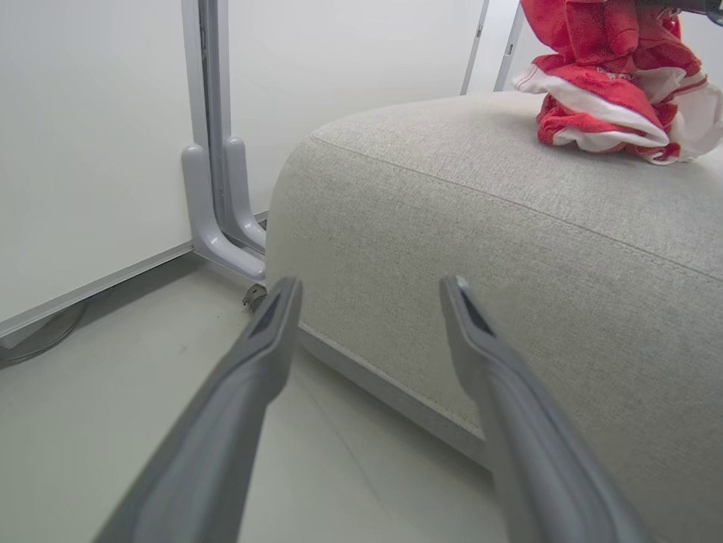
### Give me the direct distance from the seat at column 540, row 301 to the clothing at column 615, row 98. Reply in plain English.
It's about 18.0 centimetres.

### ok so the spot at pixel column 236, row 359 and the seat at column 540, row 301, which one is further away from the camera in this shot
Reply in plain English.
The seat at column 540, row 301 is further.

### What is the distance between the camera and the clothing at column 615, row 98? Reply in plain English.
The depth is 27.9 centimetres.

